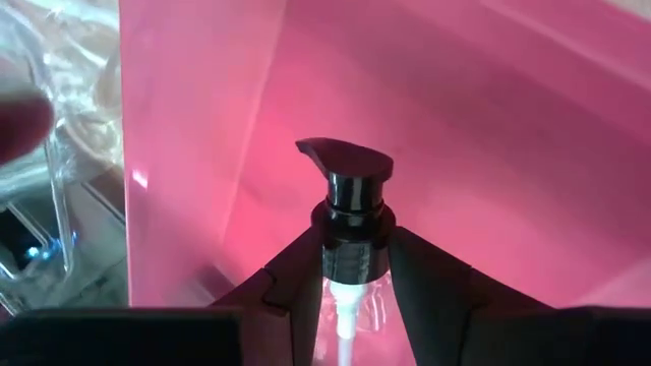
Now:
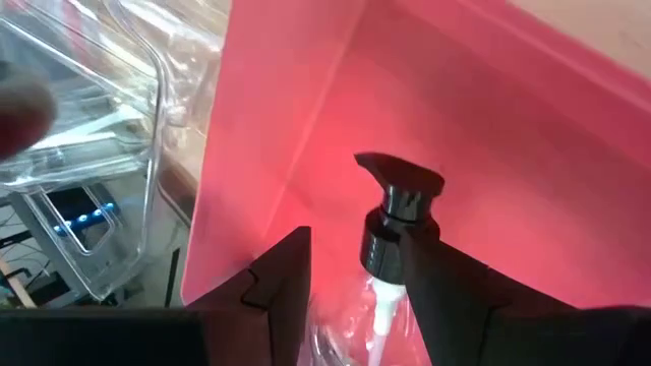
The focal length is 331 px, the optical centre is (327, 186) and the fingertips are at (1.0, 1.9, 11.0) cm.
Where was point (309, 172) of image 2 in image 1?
[261, 167]
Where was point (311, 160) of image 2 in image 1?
[260, 154]
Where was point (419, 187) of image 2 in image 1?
[365, 172]
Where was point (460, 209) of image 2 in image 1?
[419, 197]
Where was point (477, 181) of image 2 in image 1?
[436, 165]
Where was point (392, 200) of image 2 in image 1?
[337, 190]
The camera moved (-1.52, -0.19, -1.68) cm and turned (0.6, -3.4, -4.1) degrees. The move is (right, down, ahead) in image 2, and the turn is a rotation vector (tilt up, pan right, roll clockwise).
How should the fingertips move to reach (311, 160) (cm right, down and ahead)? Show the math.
Same point in image 1: (260, 154)
Lens distortion: small
Corrected for the turn = (260, 154) rotated by (-0.6, 3.4, 4.1) degrees = (283, 154)
Parallax in x = 283 - 311 = -28 px
Pixels from centre = 283 - 327 = -44 px
Depth = (focal length · move right - pixels from centre · move ahead) / parallax = (331 · (-1.52) - (-44) · (-1.68)) / (-28) = (-503.12 - 73.92) / (-28) = -577.04 / (-28) = 20.6 cm
Right of the camera = (x - centre x) · depth / focal length = (311 - 327) · 20.6 / 331 = -1.0 cm
Down from the camera = (y - centre y) · depth / focal length = (160 - 186) · 20.6 / 331 = -1.6 cm
Offset = (right, down, depth) - fingertips = (-1.0, -1.6, 20.6) - (1.0, 1.9, 11.0) = (-2.0, -3.5, 9.6) cm
Between the fingers? no
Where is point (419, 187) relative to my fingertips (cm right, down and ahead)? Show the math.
Same point in image 1: (365, 172)
Lens distortion: small
Corrected for the turn = (365, 172) rotated by (-0.6, 3.4, 4.1) degrees = (386, 179)
Parallax in x = 386 - 419 = -33 px
Pixels from centre = 386 - 327 = 59 px
Depth = (focal length · move right - pixels from centre · move ahead) / parallax = (331 · (-1.52) - 59 · (-1.68)) / (-33) = (-503.12 - (-99.12)) / (-33) = -404 / (-33) = 12.2 cm
Right of the camera = (x - centre x) · depth / focal length = (419 - 327) · 12.2 / 331 = 3.4 cm
Down from the camera = (y - centre y) · depth / focal length = (187 - 186) · 12.2 / 331 = 0.0 cm
Offset = (right, down, depth) - fingertips = (3.4, 0.0, 12.2) - (1.0, 1.9, 11.0) = (2.4, -1.9, 1.2) cm
Between the fingers? no
